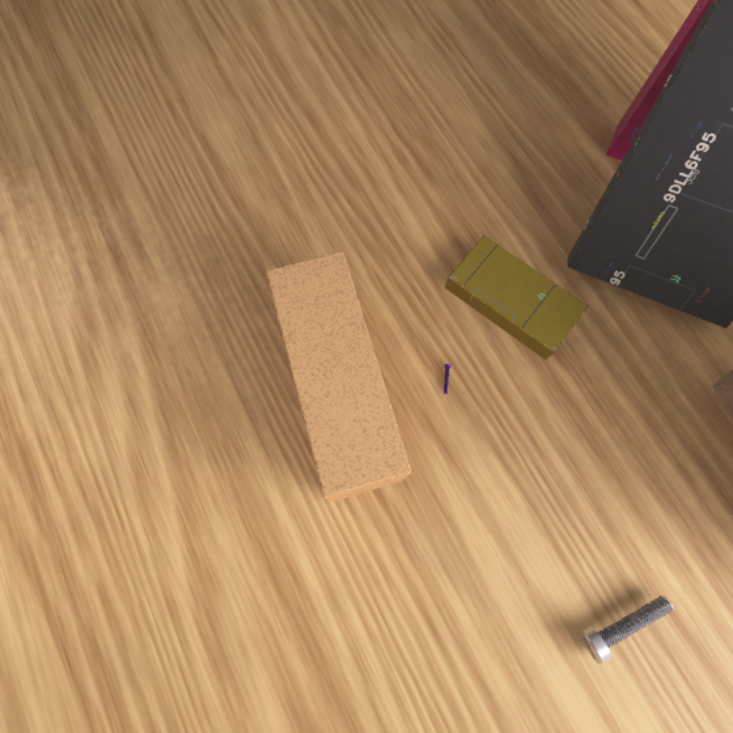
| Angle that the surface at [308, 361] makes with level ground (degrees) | 0 deg |
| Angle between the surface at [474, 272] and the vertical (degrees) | 90 deg |
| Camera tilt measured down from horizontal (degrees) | 74 deg |
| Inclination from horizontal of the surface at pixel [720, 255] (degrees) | 54 deg |
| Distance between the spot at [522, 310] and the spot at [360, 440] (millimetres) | 159 mm |
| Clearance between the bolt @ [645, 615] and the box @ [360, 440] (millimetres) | 135 mm |
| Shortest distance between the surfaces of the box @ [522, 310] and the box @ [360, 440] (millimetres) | 71 mm |
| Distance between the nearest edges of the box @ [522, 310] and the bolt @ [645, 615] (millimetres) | 159 mm |
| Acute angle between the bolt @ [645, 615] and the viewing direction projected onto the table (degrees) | 65 deg |
